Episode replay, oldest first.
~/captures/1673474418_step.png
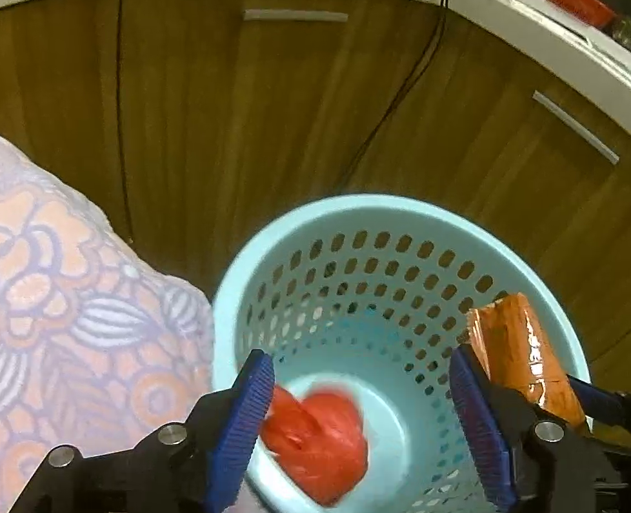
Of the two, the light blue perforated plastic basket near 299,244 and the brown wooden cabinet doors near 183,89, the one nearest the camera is the light blue perforated plastic basket.
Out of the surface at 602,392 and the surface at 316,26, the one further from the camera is the surface at 316,26.
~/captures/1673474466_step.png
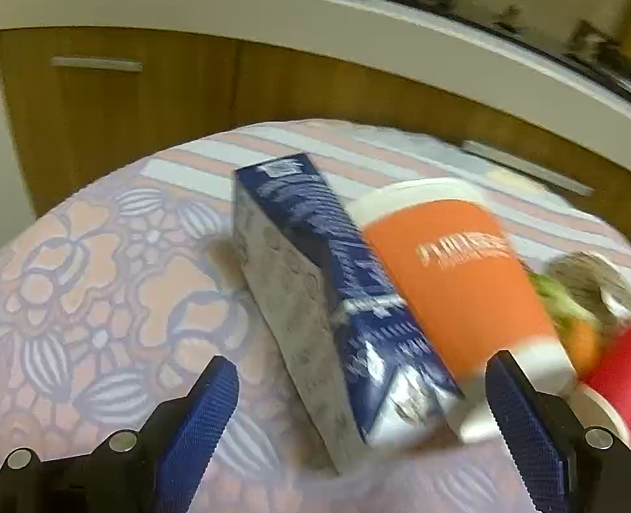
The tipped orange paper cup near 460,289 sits 14 centimetres from the camera.
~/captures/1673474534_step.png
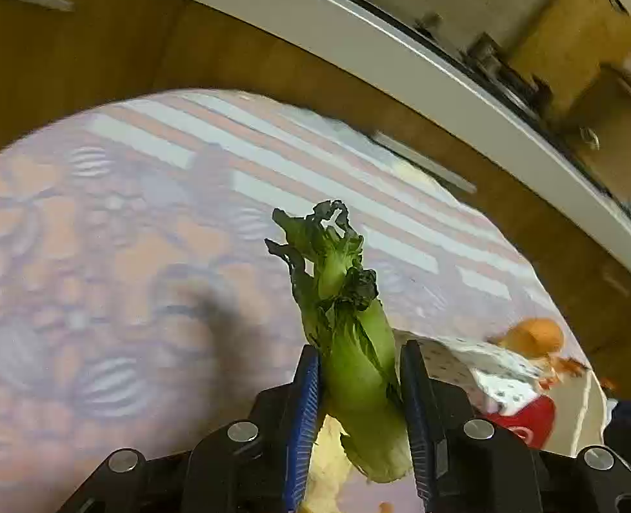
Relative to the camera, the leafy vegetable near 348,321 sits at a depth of 12 centimetres.
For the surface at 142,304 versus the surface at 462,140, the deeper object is the surface at 462,140.
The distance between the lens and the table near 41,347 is 12 centimetres.
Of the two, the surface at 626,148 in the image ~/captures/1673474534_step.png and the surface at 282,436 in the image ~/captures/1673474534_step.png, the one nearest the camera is the surface at 282,436 in the image ~/captures/1673474534_step.png.
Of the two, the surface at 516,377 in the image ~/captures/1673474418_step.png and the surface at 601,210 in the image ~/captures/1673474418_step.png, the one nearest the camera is the surface at 516,377 in the image ~/captures/1673474418_step.png.
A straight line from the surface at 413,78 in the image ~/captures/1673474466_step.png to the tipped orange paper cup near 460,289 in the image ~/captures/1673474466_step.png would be 23 centimetres long.
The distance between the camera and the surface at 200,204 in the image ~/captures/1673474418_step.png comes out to 54 centimetres.
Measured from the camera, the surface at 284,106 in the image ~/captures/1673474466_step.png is 36 centimetres away.
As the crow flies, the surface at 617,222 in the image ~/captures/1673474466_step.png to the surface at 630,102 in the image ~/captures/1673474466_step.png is 14 centimetres.
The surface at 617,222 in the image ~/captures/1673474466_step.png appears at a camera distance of 35 centimetres.
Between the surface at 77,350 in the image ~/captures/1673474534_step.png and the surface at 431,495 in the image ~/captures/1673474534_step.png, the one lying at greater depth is the surface at 77,350 in the image ~/captures/1673474534_step.png.
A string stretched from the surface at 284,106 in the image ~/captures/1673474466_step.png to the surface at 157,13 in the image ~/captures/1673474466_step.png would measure 16 centimetres.
